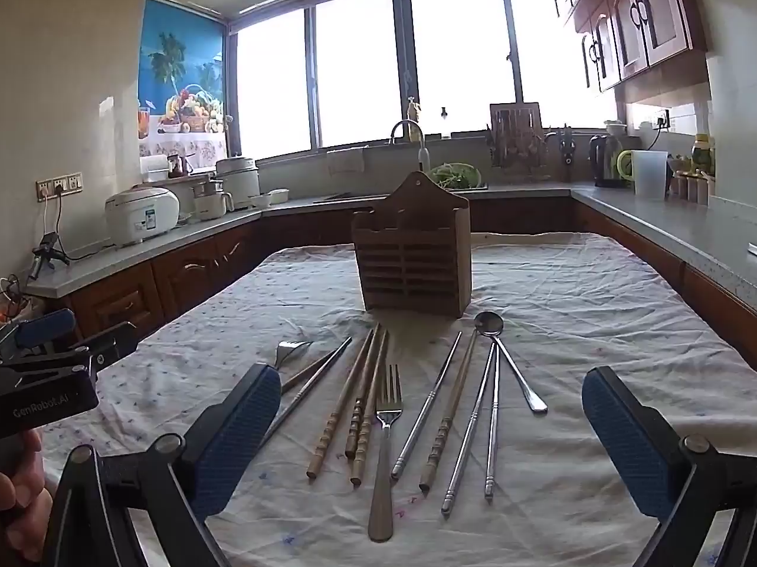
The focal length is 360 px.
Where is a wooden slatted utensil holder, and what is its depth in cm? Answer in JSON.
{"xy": [413, 241], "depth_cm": 45.9}
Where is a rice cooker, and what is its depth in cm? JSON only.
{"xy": [137, 215], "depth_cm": 109.3}
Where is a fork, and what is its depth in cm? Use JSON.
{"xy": [390, 388], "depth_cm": 32.2}
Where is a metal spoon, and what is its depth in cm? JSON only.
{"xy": [488, 324], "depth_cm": 42.1}
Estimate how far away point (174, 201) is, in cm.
130.0
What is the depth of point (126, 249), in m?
1.017
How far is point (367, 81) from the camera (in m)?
2.122
